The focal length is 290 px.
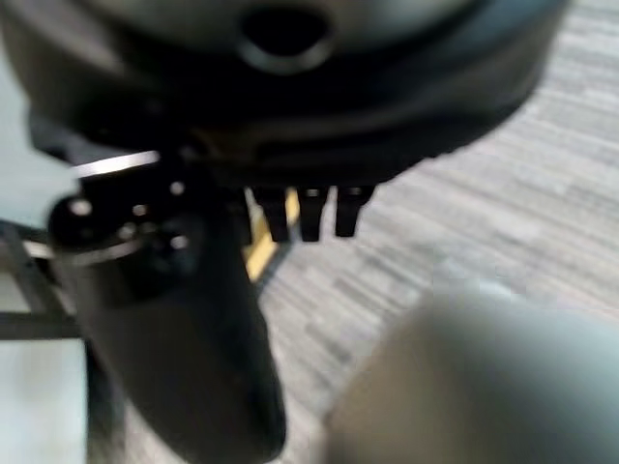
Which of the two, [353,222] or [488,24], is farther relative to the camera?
[353,222]

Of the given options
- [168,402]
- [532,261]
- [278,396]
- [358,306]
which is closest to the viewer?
[168,402]

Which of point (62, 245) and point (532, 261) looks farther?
point (532, 261)

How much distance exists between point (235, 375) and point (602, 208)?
0.700 m

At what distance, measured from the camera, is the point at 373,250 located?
26.78 inches

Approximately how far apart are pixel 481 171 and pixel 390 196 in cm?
19.1

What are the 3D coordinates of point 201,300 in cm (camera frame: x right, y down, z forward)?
(-2.4, 1.3, 6.4)

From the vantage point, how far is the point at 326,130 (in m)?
0.057

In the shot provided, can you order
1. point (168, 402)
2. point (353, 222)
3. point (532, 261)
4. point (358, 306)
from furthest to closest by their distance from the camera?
1. point (358, 306)
2. point (532, 261)
3. point (353, 222)
4. point (168, 402)

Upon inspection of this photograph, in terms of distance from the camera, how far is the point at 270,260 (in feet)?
2.623

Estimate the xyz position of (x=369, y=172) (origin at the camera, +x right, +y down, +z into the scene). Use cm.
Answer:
(1.4, -1.6, 6.8)

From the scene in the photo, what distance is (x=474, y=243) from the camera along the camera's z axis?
1.943ft

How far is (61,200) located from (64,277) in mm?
14

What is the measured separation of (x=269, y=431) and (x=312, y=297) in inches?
24.84

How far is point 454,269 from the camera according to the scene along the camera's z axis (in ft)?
1.956

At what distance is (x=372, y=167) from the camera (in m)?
0.066

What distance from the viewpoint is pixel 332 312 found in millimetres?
687

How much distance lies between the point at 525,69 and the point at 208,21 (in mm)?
62

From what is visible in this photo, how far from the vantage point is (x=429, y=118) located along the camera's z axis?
5.7cm

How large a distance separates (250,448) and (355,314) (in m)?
0.591

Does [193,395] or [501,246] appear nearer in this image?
[193,395]

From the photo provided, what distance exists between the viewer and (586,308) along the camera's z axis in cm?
49.1

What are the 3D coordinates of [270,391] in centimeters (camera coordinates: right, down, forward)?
(-1.2, 4.7, 9.0)
